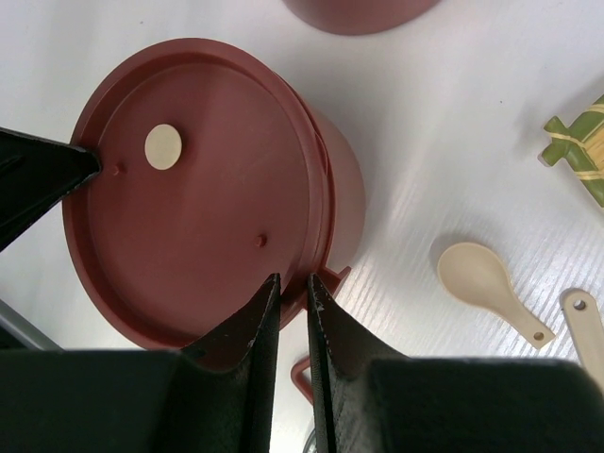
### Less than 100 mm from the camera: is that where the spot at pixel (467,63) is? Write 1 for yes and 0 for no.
0

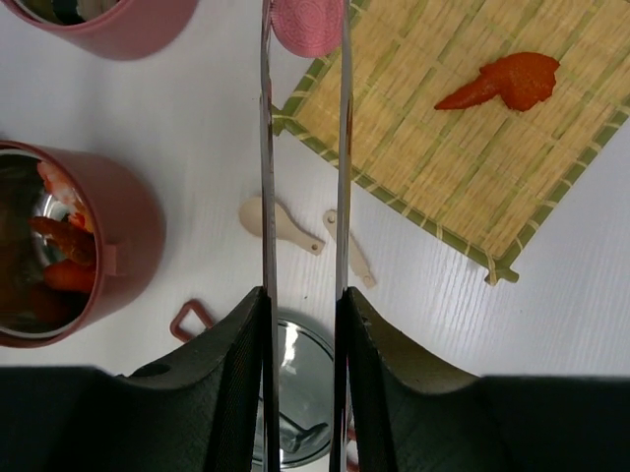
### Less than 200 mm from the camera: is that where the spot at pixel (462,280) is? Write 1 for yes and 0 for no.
0

